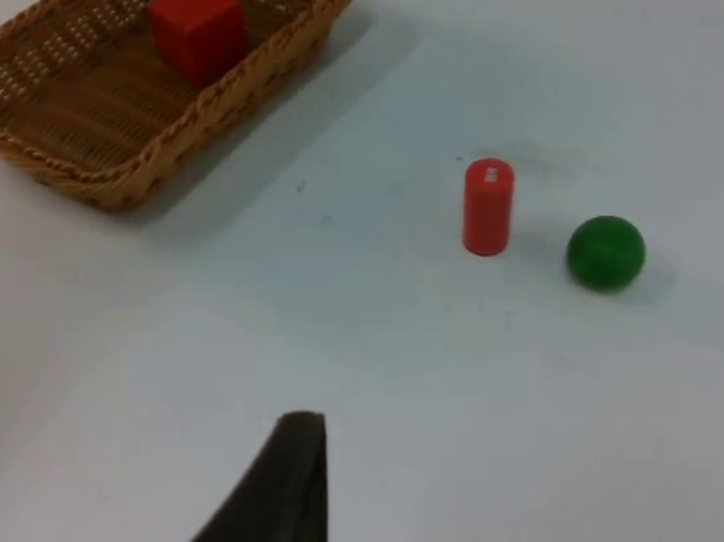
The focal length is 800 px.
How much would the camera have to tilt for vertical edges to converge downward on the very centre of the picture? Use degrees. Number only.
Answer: 39
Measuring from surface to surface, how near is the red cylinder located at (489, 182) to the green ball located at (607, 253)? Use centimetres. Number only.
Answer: 3.6
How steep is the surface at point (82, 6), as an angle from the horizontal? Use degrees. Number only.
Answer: 75
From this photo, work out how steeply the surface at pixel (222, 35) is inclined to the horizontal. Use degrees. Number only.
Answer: 87
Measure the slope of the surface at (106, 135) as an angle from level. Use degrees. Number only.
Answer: 1
